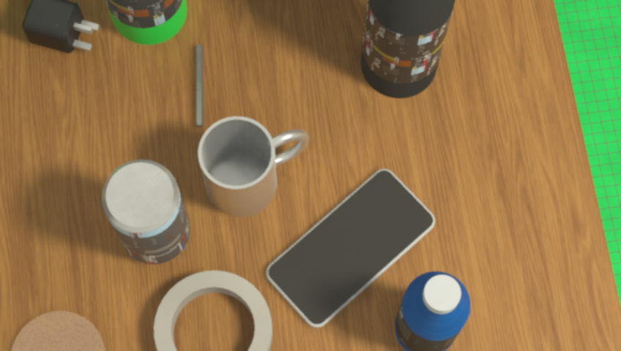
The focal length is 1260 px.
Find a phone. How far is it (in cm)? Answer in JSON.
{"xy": [350, 248], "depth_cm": 117.8}
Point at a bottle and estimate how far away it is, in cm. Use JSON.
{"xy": [432, 312], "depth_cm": 103.6}
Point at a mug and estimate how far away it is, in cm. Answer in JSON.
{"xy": [243, 163], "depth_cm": 120.7}
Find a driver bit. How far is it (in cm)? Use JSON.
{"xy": [199, 86], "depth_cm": 122.7}
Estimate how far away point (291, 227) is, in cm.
119.2
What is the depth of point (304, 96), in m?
1.23
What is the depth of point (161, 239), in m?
1.10
